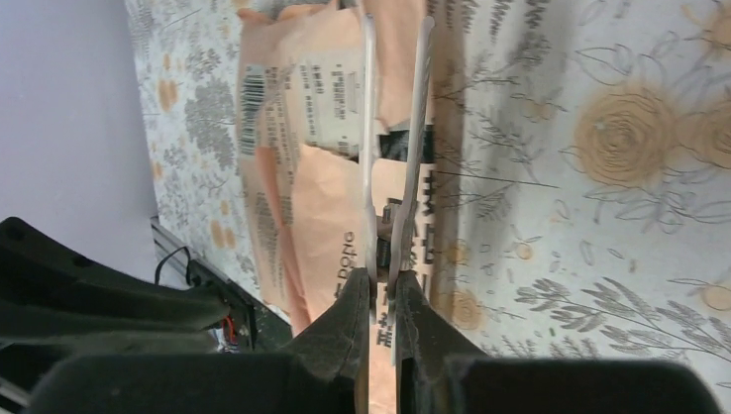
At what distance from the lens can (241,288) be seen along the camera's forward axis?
548 mm

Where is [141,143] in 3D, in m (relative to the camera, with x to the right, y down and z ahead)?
(-0.390, -0.111, 0.769)

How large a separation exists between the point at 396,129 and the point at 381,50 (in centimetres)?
4.1

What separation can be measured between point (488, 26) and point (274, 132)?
0.523 feet

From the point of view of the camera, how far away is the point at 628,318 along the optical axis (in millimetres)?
196

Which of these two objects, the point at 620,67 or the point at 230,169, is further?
the point at 230,169

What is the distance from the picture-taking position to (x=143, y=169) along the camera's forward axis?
783mm

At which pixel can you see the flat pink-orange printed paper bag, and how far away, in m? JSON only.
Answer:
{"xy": [320, 188], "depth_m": 0.295}

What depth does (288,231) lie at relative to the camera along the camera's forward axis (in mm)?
302

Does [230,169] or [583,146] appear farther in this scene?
[230,169]

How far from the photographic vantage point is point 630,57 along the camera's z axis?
178 millimetres

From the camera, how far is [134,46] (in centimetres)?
68.4

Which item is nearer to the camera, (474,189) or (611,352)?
(611,352)

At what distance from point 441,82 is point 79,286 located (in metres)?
0.226

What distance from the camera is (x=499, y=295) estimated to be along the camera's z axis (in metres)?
0.250

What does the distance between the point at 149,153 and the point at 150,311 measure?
630mm

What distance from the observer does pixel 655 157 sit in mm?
177

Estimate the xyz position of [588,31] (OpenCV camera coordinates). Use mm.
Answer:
(100, -79, 188)
